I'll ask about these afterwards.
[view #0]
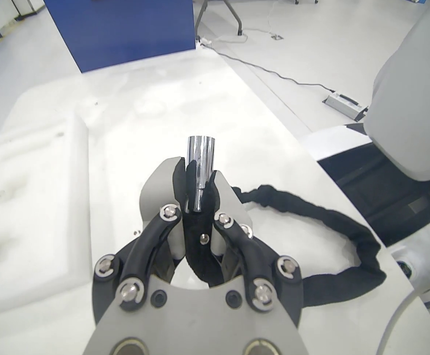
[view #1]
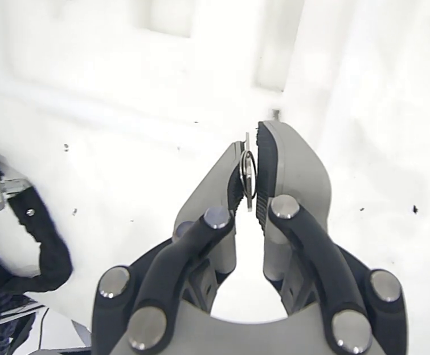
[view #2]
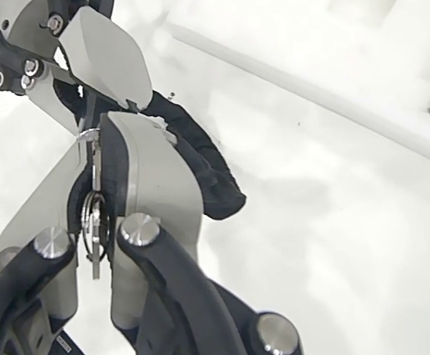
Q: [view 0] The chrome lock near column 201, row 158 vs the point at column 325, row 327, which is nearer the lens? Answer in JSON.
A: {"estimate": "chrome lock near column 201, row 158"}
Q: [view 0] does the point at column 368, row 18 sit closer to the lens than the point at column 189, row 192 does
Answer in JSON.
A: {"estimate": false}
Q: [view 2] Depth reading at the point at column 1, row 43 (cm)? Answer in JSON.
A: {"estimate_cm": 16.5}
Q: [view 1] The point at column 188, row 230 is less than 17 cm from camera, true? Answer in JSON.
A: {"estimate": true}
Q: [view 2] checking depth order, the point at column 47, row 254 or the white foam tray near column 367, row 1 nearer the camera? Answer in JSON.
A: {"estimate": "point at column 47, row 254"}
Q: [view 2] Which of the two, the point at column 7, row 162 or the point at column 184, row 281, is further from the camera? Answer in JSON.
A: {"estimate": "point at column 7, row 162"}
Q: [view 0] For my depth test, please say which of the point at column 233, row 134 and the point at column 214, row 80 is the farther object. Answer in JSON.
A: {"estimate": "point at column 214, row 80"}
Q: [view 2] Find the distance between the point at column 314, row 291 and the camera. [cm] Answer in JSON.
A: {"estimate_cm": 38.6}
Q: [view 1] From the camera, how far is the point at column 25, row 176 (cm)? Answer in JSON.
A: {"estimate_cm": 35.6}
